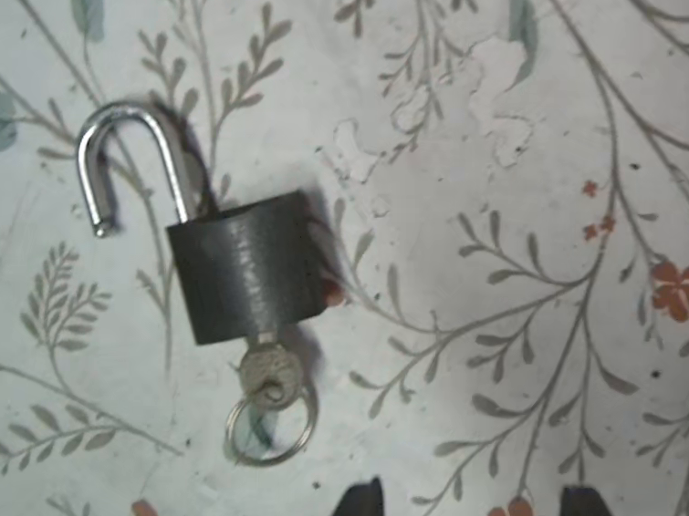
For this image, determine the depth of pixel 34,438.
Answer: 18.2 cm
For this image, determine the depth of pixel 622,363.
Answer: 15.3 cm
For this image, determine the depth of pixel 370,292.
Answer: 16.1 cm
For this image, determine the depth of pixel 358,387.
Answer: 16.6 cm
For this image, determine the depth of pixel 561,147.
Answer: 14.6 cm
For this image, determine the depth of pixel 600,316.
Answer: 15.2 cm
